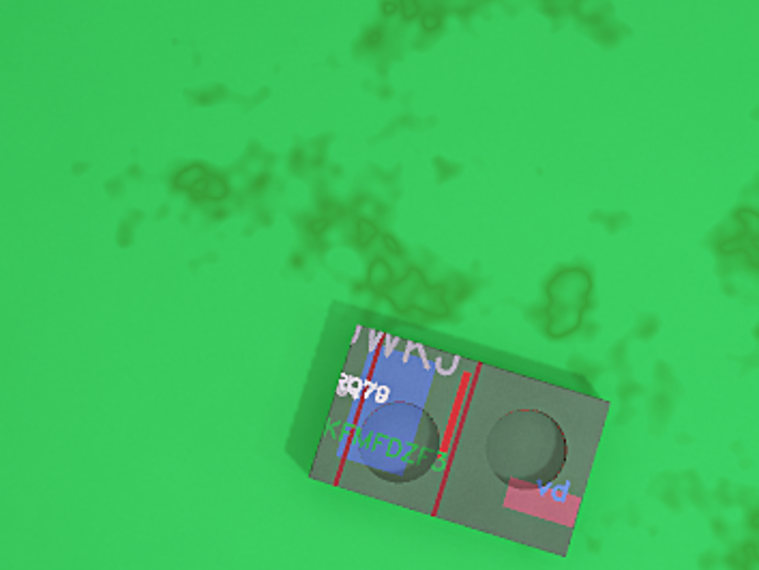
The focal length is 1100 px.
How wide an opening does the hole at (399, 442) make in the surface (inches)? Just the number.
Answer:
0.9
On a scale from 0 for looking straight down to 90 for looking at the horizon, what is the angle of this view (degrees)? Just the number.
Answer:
11
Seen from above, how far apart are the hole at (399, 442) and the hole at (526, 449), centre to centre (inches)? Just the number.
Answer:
1.4
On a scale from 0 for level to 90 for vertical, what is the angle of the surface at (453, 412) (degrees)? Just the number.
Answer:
0
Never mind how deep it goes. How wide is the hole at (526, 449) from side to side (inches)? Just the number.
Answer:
0.9
